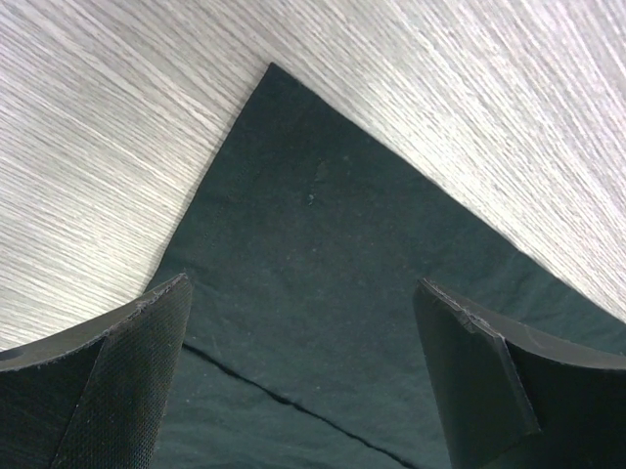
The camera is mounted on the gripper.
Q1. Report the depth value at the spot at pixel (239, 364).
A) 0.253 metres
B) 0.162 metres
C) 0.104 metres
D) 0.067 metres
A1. A

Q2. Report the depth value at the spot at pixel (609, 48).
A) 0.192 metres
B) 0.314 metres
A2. A

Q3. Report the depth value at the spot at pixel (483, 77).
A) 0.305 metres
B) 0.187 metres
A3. B

